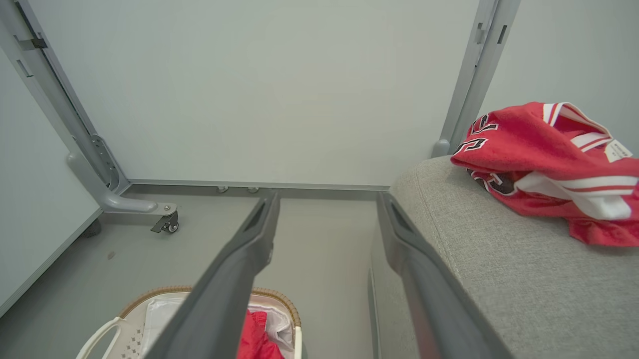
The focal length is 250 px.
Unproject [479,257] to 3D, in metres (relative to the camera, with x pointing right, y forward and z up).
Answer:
(0.155, 0.232, -0.075)

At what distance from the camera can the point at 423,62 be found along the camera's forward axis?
530 millimetres

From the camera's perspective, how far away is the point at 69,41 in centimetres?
52.8

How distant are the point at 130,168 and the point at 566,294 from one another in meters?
0.976

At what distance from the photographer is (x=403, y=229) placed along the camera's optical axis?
0.281 ft

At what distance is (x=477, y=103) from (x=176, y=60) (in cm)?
71.1

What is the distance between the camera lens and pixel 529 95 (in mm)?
551

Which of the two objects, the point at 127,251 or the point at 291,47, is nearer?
the point at 291,47

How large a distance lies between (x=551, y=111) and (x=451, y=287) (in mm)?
317

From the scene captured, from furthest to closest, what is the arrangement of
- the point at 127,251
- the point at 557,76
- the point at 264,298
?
the point at 127,251 → the point at 557,76 → the point at 264,298

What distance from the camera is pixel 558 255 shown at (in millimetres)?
212

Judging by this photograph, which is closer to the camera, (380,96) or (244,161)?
(380,96)

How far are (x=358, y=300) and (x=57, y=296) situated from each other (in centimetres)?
71.3

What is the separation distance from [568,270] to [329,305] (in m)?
0.427

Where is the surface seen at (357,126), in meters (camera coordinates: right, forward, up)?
(0.099, 0.627, 0.136)

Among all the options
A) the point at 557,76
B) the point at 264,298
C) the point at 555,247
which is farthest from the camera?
the point at 557,76

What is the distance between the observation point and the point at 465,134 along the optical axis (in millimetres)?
616

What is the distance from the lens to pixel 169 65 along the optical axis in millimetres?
556

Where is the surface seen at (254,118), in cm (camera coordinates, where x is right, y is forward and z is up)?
(-16.5, 62.9, 15.5)

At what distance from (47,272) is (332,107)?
85.1 centimetres

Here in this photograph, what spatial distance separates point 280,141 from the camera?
2.187ft

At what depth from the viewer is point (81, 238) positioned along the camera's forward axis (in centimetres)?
68.4

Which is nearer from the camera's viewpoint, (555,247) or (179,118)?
(555,247)
